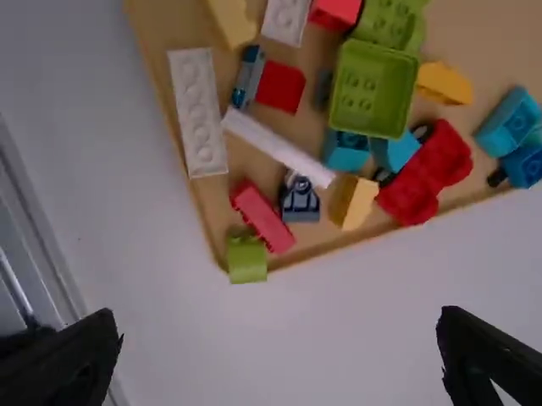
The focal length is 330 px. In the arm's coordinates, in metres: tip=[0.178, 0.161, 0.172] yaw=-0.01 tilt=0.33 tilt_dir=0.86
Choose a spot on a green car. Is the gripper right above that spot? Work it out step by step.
Green car: pixel (391, 20)
Where the gripper would land: (230, 203)
Error right in the picture: about 0.127 m
Error up in the picture: about 0.142 m
Picture right, in the arm's axes = (cos(yaw), sin(yaw)) = (cos(-0.01), sin(-0.01)) = (1.000, -0.010)
Picture up, in the arm's axes = (-sin(yaw), cos(yaw)) = (0.010, 1.000)
Move = error right * picture right + error up * picture up = 0.127 * (1.000, -0.010) + 0.142 * (0.010, 1.000) = (0.128, 0.141) m
New position = tip + move = (0.178, 0.161) + (0.128, 0.141) = (0.306, 0.302) m
Distance to move = sqrt(0.128^2 + 0.141^2) = 0.190 m
Lined up (within 0.02 m)? 0.190 >= 0.02, so no
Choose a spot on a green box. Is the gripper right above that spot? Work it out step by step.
Green box: pixel (372, 105)
Where the gripper would land: (230, 203)
Error right in the picture: about 0.111 m
Error up in the picture: about 0.078 m
Picture right, in the arm's axes = (cos(yaw), sin(yaw)) = (cos(-0.01), sin(-0.01)) = (1.000, -0.010)
Picture up, in the arm's axes = (-sin(yaw), cos(yaw)) = (0.010, 1.000)
Move = error right * picture right + error up * picture up = 0.111 * (1.000, -0.010) + 0.078 * (0.010, 1.000) = (0.112, 0.077) m
New position = tip + move = (0.178, 0.161) + (0.112, 0.077) = (0.290, 0.238) m
Distance to move = sqrt(0.112^2 + 0.077^2) = 0.136 m
Lined up (within 0.02 m)? 0.136 >= 0.02, so no
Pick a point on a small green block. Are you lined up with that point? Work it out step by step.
Small green block: pixel (246, 260)
Where the gripper would land: (230, 203)
Error right in the picture: about 0.011 m
Error up in the picture: about -0.048 m
Picture right, in the arm's axes = (cos(yaw), sin(yaw)) = (cos(-0.01), sin(-0.01)) = (1.000, -0.010)
Picture up, in the arm's axes = (-sin(yaw), cos(yaw)) = (0.010, 1.000)
Move = error right * picture right + error up * picture up = 0.011 * (1.000, -0.010) + (-0.048) * (0.010, 1.000) = (0.011, -0.048) m
New position = tip + move = (0.178, 0.161) + (0.011, -0.048) = (0.189, 0.113) m
Distance to move = sqrt(0.011^2 + (-0.048)^2) = 0.049 m
Lined up (within 0.02 m)? 0.049 >= 0.02, so no
